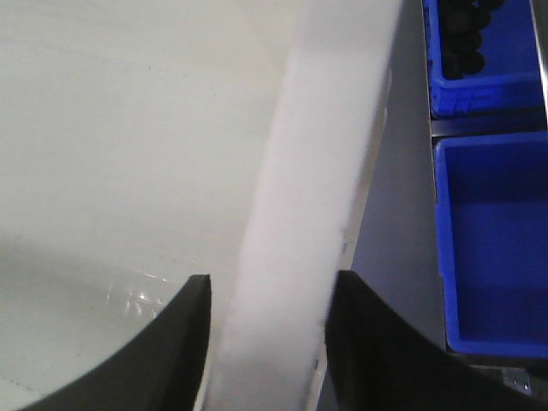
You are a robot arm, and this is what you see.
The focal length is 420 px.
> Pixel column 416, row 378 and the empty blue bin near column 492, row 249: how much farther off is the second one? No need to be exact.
Roughly 769 millimetres
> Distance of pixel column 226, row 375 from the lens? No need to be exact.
Roughly 80 millimetres
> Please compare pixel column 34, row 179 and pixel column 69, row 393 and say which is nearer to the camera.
Pixel column 69, row 393
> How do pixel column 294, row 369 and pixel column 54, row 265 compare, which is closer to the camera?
Pixel column 294, row 369
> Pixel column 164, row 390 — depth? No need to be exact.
Roughly 68 millimetres
